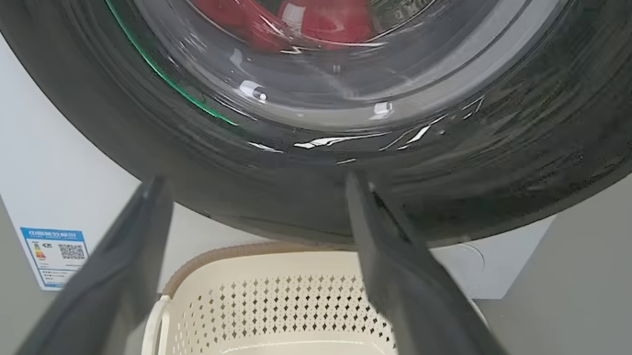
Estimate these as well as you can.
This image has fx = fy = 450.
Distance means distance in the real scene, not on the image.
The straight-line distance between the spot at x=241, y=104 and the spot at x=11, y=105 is 18.9 cm.
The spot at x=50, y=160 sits 38.7 cm from the camera.
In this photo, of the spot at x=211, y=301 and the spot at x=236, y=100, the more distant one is the spot at x=211, y=301.
